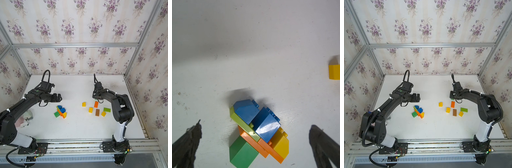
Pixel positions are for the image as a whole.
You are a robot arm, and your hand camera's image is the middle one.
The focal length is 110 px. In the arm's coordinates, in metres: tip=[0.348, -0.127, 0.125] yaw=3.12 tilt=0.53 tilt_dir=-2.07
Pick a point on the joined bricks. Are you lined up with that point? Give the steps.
Joined bricks: at (257, 130)
Going straight down, the gripper lands at: (238, 97)
Error right in the image ≈ 0.029 m
Error up in the image ≈ -0.047 m
Image right, in the arm's axes = (cos(yaw), sin(yaw)) = (cos(3.12), sin(3.12)) = (-1.000, 0.022)
Image up, in the arm's axes = (-sin(yaw), cos(yaw)) = (-0.022, -1.000)
Move = error right × image right + error up × image up = 0.029 × (-1.000, 0.022) + (-0.047) × (-0.022, -1.000) = (-0.028, 0.048) m
Target = tip + move = (0.348, -0.127) + (-0.028, 0.048) = (0.320, -0.079) m
Distance to move = √((-0.028)² + 0.048²) = 0.056 m
Lined up (within 0.02 m)? 0.056 ≥ 0.02, so no
